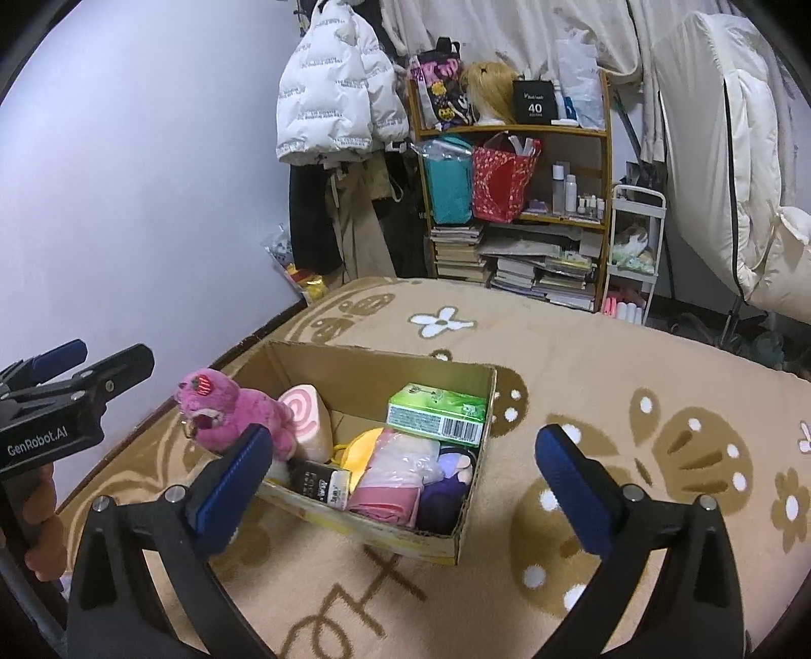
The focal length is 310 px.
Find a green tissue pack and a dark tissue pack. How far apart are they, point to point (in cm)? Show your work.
Green tissue pack: pixel (435, 409), depth ≈ 23.1 cm
Dark tissue pack: pixel (321, 479), depth ≈ 24.8 cm
Gap in the image plane ≈ 11.9 cm
Depth gap = 24.8 − 23.1 = 1.7 cm
Distance = √(gap in the image plane² + depth gap²) = √(11.9² + 1.7²) = 12.0 cm
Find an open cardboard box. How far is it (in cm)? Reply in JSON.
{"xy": [375, 365], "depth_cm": 29.0}
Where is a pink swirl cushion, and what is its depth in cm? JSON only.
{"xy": [303, 413], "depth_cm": 30.0}
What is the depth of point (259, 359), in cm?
31.4
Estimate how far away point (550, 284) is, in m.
1.094
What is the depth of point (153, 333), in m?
0.885
